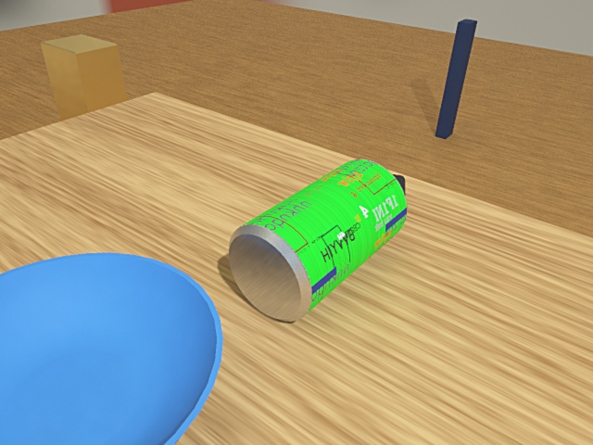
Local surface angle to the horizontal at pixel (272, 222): 4 deg
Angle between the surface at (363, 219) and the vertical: 37 deg
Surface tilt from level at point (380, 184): 32 deg
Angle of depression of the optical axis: 34 deg
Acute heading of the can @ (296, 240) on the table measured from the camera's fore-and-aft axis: 38 deg
